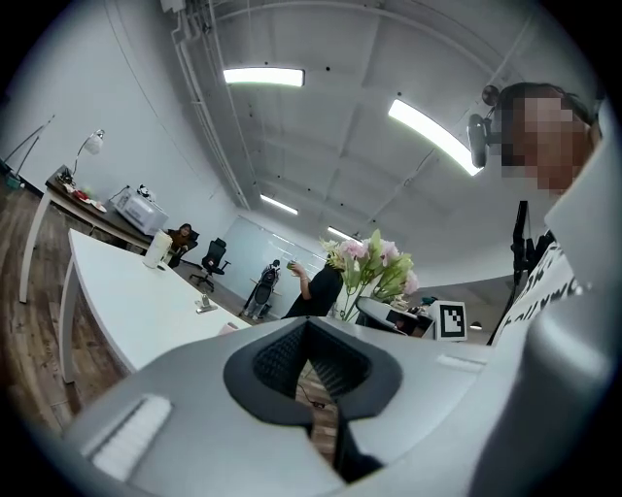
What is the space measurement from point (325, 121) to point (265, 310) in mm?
4696

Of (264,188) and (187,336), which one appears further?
(264,188)

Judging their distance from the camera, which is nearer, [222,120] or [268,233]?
[222,120]

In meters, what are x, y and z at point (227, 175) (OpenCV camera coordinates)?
(-2.186, -1.925, 3.449)

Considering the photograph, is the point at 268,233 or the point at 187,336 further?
the point at 268,233

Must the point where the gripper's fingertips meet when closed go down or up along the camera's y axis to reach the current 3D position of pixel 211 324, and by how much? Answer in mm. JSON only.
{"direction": "down", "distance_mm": 260}

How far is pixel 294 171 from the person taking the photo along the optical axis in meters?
3.859

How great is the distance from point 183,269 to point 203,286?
0.809 metres

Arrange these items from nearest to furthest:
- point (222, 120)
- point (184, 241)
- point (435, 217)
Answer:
point (184, 241) < point (222, 120) < point (435, 217)

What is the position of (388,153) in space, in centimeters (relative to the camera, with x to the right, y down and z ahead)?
(146.8, -171.9, 226.7)

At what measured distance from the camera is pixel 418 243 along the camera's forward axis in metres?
3.586

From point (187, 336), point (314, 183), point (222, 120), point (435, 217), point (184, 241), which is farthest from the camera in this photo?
point (314, 183)

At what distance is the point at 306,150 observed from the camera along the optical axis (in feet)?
10.066

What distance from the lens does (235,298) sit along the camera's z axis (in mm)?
3842

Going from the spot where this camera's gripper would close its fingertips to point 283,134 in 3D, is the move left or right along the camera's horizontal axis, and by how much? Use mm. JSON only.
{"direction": "left", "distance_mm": 596}

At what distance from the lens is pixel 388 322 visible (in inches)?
7.58

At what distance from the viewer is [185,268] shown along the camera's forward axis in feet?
10.825

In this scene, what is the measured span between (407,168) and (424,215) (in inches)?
54.82

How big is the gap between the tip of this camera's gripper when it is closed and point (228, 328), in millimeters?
330

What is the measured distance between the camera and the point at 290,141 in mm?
2976

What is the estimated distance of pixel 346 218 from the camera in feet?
14.848

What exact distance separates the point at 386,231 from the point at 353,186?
1.946 m

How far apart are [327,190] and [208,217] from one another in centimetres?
362.5

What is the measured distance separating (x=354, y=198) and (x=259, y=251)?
3.484 meters

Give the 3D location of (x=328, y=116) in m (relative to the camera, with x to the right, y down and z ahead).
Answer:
(0.359, -2.333, 2.125)

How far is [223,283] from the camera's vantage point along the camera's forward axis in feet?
14.242

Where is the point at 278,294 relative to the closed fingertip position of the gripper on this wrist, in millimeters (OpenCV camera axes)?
(-954, 1449, 4265)
